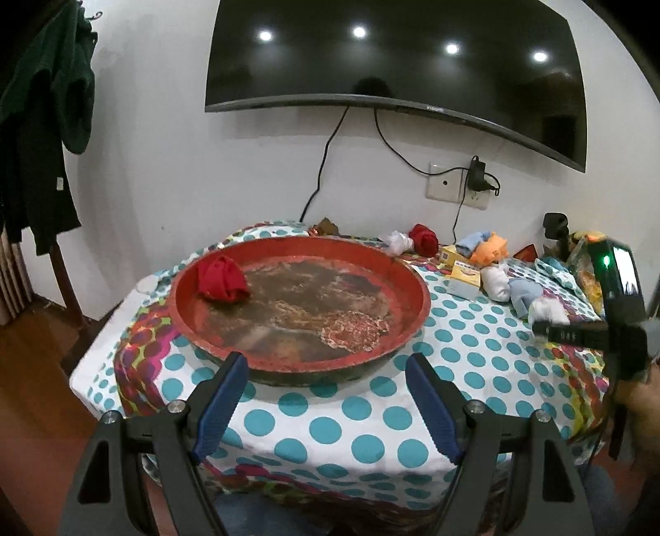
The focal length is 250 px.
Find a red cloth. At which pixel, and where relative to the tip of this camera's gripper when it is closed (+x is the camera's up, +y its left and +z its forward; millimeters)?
(220, 278), offset (42, 125, 156)

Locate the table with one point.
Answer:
[363,437]

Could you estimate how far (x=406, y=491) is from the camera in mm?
152

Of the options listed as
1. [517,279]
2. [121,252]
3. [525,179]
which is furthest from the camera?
[121,252]

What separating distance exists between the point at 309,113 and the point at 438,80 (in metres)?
0.298

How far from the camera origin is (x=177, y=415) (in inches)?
2.51

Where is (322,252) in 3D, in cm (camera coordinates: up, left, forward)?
(5.9, 0.6, 46.5)

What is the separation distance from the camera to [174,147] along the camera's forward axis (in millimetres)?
544

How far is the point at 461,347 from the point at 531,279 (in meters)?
0.387

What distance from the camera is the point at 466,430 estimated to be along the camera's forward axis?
0.202 ft

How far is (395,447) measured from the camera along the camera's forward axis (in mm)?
156

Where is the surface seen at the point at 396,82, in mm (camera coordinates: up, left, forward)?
(382, -133, 354)

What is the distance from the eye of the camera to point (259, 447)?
0.157 meters

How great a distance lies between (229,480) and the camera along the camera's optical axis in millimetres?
183

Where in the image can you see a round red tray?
[297, 363]

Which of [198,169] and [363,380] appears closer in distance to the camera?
[363,380]

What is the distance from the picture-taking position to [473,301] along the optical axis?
357 millimetres

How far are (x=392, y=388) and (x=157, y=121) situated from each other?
843 millimetres

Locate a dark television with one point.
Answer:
[396,57]

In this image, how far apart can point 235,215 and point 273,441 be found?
1.931 feet

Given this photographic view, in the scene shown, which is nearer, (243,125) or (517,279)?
(517,279)
